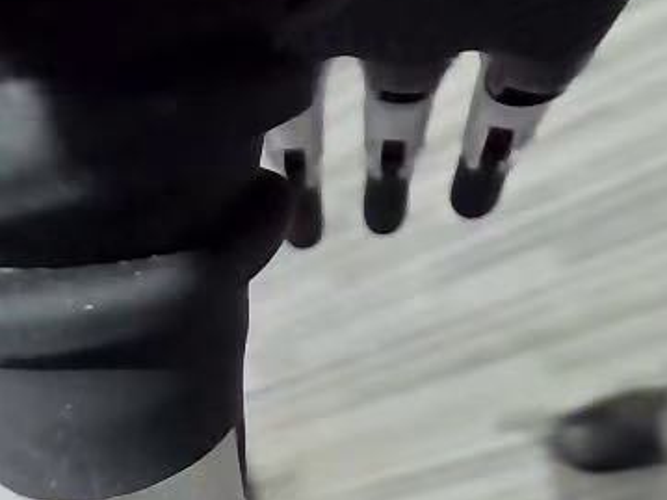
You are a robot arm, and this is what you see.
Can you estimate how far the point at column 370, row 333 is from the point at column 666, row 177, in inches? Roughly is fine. Straight line: 14 in.
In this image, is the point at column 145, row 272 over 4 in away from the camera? no
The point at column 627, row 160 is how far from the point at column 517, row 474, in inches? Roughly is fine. The distance is about 14 in.
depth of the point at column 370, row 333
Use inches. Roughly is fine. The camera is 27 in from the point at column 370, row 333.
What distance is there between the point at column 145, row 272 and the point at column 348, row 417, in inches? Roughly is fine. Around 26 in, point to point.
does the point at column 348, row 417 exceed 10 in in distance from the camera yes
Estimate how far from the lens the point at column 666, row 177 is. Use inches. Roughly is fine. Approximately 23 in.
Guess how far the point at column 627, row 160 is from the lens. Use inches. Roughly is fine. Roughly 24 in from the viewpoint.
